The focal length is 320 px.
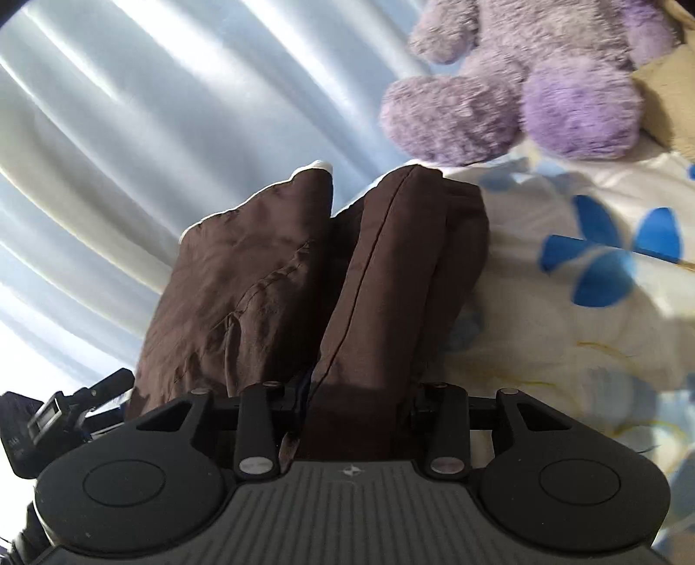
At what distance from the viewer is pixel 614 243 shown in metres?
0.160

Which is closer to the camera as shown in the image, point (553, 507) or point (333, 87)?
point (553, 507)

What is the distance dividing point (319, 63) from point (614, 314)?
45.7 centimetres

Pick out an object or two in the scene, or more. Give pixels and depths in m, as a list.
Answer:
- brown garment (382, 277): 0.104 m

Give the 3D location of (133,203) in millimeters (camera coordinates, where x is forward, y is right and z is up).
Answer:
(482, -405, 171)

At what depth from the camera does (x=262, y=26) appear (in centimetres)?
32.2

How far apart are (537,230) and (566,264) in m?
0.041

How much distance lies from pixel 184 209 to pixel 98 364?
2.241ft

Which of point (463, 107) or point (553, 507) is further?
point (463, 107)

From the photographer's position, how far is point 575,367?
0.146 metres

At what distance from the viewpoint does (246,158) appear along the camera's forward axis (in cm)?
47.7

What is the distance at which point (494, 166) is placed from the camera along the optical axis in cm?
27.6

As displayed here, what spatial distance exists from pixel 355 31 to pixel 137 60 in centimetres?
33.4

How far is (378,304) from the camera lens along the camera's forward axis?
0.332ft

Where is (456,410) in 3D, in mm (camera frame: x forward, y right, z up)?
(78, 27, -30)

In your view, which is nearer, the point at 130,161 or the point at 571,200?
the point at 571,200

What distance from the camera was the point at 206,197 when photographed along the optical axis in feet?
1.676

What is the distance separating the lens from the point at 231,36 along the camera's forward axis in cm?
32.3
